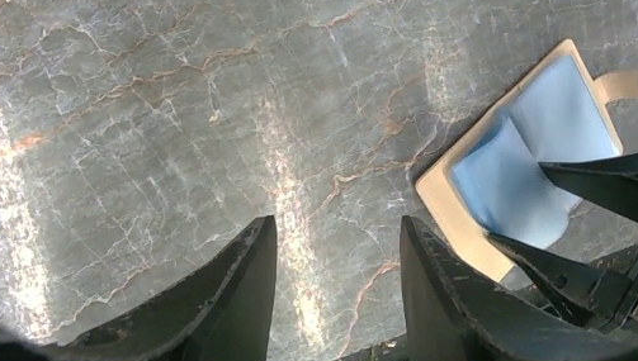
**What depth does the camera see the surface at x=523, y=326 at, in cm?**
Around 7.5 cm.

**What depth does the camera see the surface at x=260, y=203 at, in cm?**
Around 30.8 cm.

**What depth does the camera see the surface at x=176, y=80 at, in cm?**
Around 28.1 cm.

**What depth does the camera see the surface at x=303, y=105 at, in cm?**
Around 30.7 cm.

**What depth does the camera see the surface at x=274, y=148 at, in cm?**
Around 30.6 cm.

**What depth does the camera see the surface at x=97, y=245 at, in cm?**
Around 27.9 cm.

